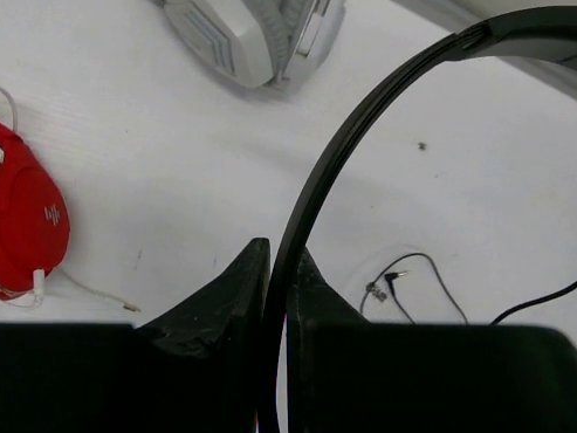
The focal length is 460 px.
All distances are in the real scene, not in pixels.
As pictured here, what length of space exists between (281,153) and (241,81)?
0.302 ft

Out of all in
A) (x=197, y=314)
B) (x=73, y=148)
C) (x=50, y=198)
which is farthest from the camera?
(x=73, y=148)

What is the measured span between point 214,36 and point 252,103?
0.322 feet

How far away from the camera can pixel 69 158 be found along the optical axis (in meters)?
0.357

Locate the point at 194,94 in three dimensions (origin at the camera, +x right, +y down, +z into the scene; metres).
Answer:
(-0.081, -0.107, 0.398)

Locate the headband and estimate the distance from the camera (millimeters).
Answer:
(554, 29), 110 millimeters

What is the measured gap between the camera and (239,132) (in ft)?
1.362

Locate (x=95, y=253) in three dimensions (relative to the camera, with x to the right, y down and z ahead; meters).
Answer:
(-0.152, 0.029, 0.364)

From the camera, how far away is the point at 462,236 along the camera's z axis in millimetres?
527

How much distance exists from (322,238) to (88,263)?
210mm

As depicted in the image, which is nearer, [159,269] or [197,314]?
[197,314]

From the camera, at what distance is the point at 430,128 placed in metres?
0.510

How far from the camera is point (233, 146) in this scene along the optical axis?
1.353 ft

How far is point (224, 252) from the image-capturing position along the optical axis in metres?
0.408

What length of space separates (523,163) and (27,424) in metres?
0.633

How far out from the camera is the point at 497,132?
55.5cm

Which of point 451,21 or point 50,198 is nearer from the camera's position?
point 50,198

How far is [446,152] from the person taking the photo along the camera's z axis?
51.9cm
